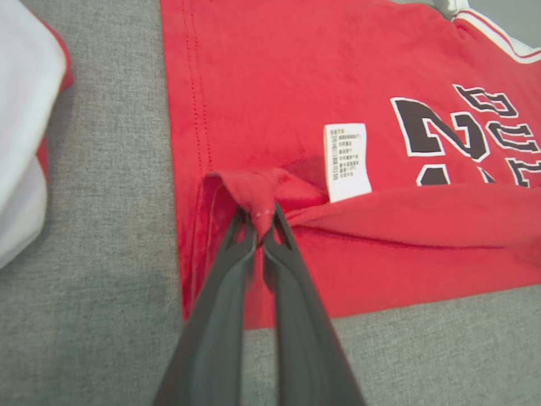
The care label located at (346, 161) — depth? Give it in centimeters.
roughly 12.2 cm
The surface at (74, 276) — depth? Give it in centimeters.
roughly 9.6 cm
depth of the jersey located at (285, 73)
Give it in centimeters.
roughly 15.8 cm
